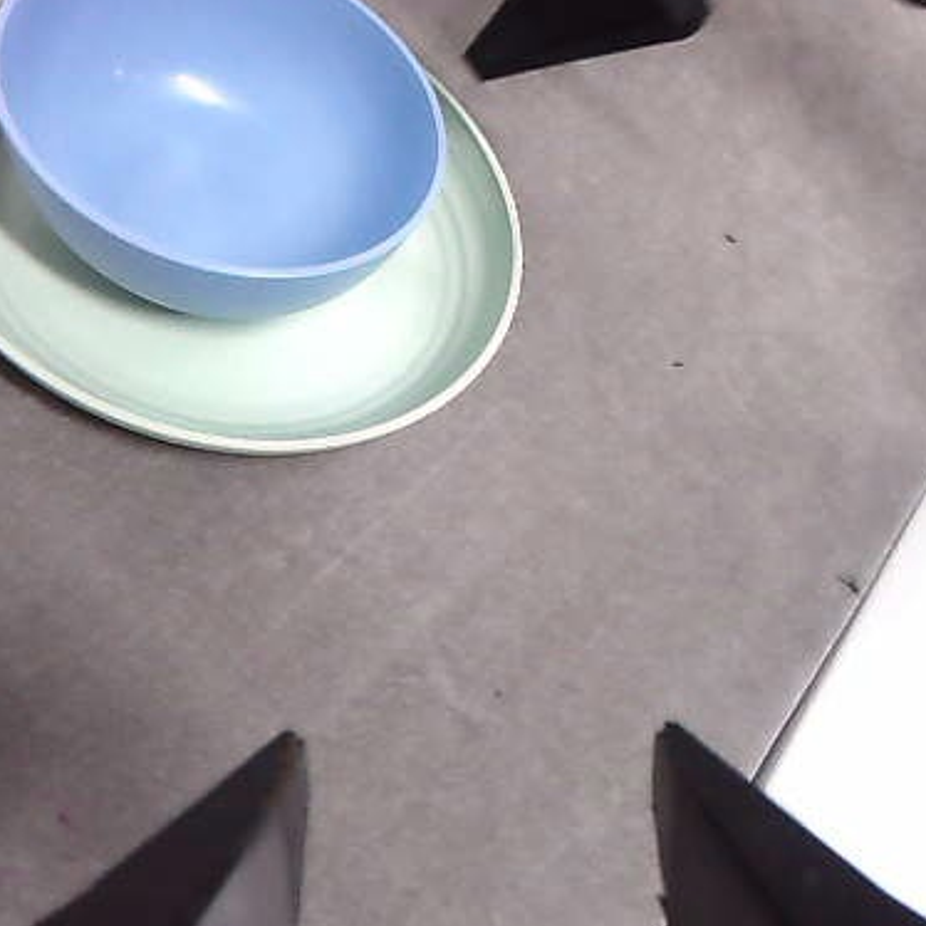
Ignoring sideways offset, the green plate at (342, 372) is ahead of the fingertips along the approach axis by 264 mm.
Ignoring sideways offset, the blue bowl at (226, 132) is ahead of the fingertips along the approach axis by 316 mm.
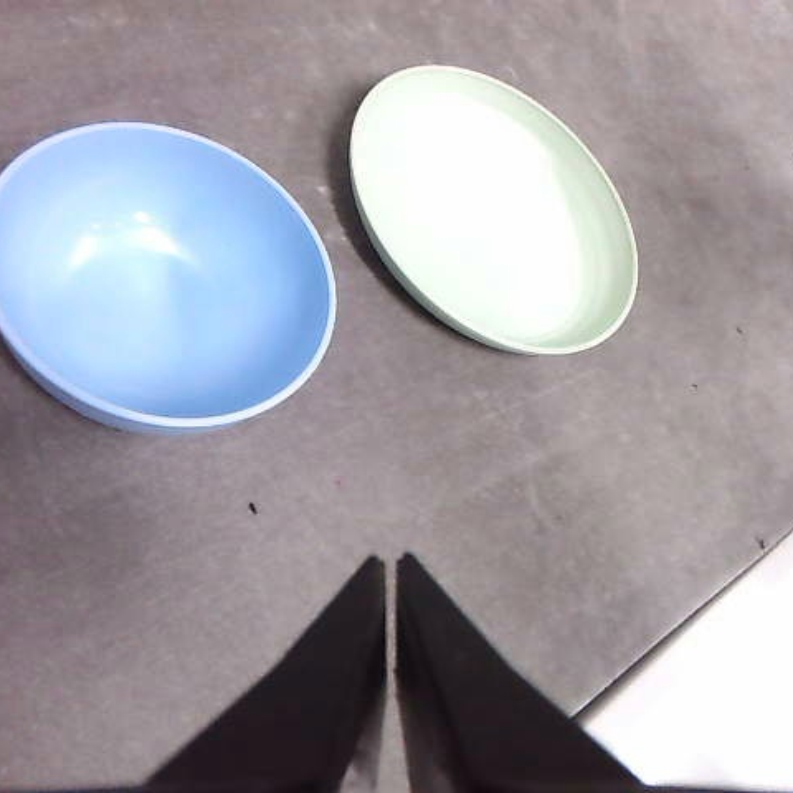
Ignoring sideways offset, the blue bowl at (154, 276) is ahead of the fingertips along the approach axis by 232 mm.
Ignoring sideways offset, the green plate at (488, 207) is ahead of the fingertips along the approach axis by 379 mm.
